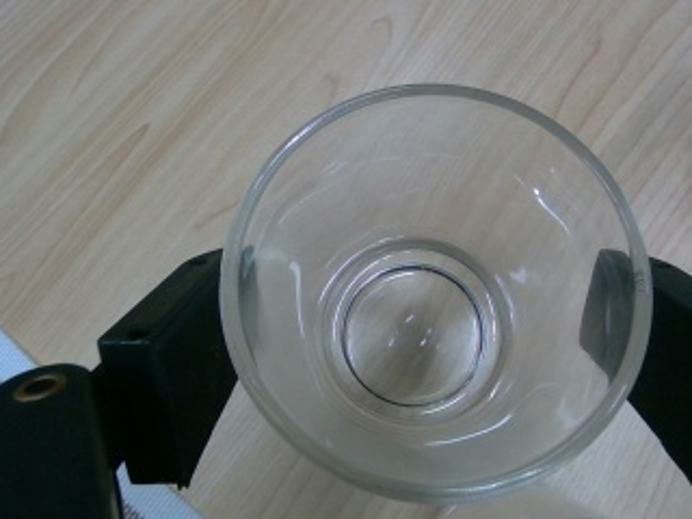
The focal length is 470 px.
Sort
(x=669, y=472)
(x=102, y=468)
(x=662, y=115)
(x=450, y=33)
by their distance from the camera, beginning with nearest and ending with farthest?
(x=102, y=468) < (x=669, y=472) < (x=662, y=115) < (x=450, y=33)

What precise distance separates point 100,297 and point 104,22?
0.151 meters

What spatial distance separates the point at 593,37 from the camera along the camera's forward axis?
0.717 feet

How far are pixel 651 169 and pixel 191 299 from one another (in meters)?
0.204

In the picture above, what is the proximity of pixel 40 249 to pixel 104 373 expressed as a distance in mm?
191

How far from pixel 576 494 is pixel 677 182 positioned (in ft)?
0.452

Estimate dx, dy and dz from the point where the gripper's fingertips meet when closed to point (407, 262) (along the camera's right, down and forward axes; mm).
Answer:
(3, -6, 46)

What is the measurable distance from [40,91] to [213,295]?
232 mm

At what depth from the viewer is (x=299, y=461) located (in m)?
0.187

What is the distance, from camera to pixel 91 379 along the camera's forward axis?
0.070 m

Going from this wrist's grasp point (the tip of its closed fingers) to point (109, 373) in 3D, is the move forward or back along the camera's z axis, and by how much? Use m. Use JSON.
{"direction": "back", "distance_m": 0.042}

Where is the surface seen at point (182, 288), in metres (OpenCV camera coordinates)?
(-0.028, 0.005, 0.084)

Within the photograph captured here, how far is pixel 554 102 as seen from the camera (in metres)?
0.212

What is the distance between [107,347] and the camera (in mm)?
69

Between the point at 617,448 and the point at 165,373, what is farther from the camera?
the point at 617,448

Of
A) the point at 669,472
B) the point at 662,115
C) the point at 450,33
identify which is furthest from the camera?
the point at 450,33

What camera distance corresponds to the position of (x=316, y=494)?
0.601 feet

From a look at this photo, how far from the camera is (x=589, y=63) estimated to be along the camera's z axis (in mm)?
215

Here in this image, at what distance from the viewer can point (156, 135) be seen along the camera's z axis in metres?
0.236

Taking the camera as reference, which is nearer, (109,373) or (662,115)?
(109,373)

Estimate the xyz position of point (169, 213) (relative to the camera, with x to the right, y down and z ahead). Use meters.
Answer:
(-0.081, -0.022, 0.224)

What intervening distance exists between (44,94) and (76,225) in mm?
79

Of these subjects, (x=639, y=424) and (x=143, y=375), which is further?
(x=639, y=424)

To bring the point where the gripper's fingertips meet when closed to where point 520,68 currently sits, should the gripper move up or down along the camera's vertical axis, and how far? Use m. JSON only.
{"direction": "up", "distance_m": 0.099}

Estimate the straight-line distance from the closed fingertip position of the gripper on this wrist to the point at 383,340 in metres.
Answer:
0.054

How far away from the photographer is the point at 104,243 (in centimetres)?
22.4

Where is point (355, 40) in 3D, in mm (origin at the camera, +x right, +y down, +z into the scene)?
(5, -110, 235)
